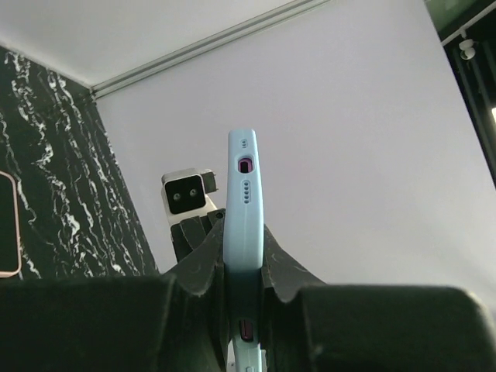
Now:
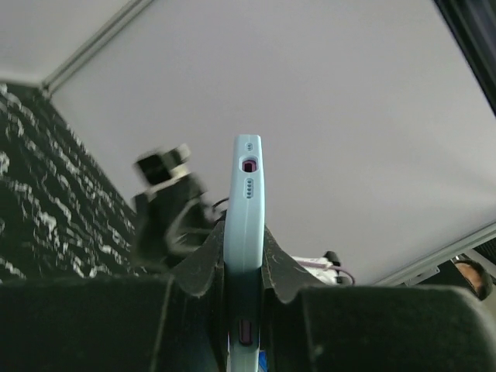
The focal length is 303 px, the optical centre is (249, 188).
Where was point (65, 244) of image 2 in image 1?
[83, 252]
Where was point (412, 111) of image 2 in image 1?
[435, 202]
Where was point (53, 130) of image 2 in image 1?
[94, 135]
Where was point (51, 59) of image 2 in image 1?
[111, 68]
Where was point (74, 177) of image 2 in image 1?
[102, 184]
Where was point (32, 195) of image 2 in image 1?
[64, 193]
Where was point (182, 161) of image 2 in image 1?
moved
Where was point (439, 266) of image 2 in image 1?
hidden
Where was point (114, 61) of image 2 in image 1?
[168, 86]
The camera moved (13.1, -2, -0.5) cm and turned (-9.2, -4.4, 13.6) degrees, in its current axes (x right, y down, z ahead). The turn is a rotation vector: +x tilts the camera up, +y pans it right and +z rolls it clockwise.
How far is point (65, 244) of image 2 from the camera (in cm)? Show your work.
Match in image 1: (83, 252)
Lens distortion: small
Corrected for the turn = (83, 252) rotated by (9.2, 4.4, -13.6) degrees = (129, 233)
Disparity in x = 129 - 65 = 64 px
Pixels from centre = 129 - 249 = -120 px
Depth = (focal length * move right - pixels from centre * move ahead) / disparity = (303 * 13.1 - (-120) * (-0.5)) / 64 = (3969.3 - 60) / 64 = 3909.3 / 64 = 61.1 cm
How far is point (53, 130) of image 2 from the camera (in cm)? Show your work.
Match in image 1: (94, 135)
Lens distortion: small
Corrected for the turn = (94, 135) rotated by (9.2, 4.4, -13.6) degrees = (104, 122)
Disparity in x = 104 - 53 = 51 px
Pixels from centre = 104 - 249 = -145 px
Depth = (focal length * move right - pixels from centre * move ahead) / disparity = (303 * 13.1 - (-145) * (-0.5)) / 51 = (3969.3 - 72.5) / 51 = 3896.8 / 51 = 76.4 cm
